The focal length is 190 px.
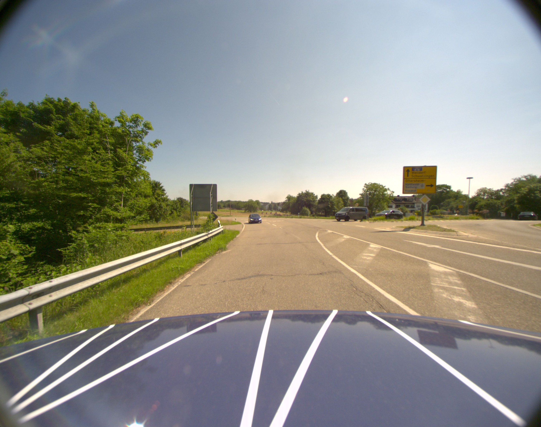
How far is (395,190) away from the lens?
56505 mm

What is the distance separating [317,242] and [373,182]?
59.2m

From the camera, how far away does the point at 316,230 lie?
15246 mm

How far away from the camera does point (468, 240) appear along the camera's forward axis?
28.1ft

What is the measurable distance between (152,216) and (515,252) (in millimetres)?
38084

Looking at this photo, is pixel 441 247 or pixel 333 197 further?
pixel 333 197

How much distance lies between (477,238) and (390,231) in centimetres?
420

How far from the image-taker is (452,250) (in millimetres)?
7058

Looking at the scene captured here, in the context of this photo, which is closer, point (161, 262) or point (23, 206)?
point (161, 262)

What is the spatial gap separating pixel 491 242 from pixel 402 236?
3.32 m

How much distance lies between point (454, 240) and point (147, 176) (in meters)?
17.4

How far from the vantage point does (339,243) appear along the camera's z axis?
9221mm

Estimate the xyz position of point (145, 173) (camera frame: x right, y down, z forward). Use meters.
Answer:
(-8.22, -2.76, 12.36)

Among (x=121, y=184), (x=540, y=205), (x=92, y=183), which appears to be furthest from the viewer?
(x=540, y=205)

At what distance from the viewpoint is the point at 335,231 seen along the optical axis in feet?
46.7

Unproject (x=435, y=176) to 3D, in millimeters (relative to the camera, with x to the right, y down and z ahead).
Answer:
(11652, -2809, 13537)

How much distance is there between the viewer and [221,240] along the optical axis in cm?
1102

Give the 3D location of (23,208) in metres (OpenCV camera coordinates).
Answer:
(-9.79, -0.30, 7.49)

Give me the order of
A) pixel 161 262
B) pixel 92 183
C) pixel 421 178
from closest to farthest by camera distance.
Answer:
pixel 161 262, pixel 92 183, pixel 421 178

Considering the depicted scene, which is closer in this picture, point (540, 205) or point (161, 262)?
point (161, 262)

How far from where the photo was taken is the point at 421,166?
44.5ft

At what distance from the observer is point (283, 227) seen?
64.3 ft

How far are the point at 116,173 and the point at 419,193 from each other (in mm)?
18980
